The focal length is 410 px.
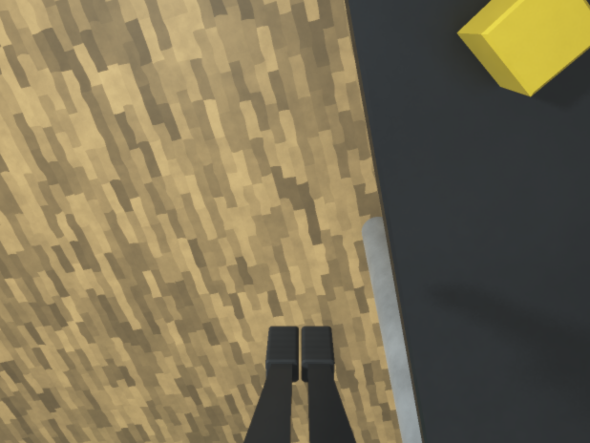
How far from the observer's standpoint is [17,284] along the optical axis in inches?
50.62

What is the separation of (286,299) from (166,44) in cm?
77.5

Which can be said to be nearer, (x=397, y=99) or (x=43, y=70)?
(x=397, y=99)

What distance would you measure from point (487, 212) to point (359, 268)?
100.2 centimetres

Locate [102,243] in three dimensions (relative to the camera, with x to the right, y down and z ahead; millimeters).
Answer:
(-565, 66, 1203)

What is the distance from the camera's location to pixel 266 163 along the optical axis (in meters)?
1.064

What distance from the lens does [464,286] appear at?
0.220m

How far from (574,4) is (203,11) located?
0.929 metres

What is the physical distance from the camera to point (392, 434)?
4.878 feet

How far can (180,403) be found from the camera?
4.849 ft

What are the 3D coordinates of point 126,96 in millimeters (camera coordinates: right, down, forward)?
(-421, -311, 1009)

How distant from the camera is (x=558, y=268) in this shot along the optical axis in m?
0.212

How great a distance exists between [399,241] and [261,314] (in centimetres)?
112.0

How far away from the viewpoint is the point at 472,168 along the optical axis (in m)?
0.191

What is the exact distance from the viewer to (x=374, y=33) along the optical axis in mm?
168

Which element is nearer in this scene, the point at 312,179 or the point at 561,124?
the point at 561,124
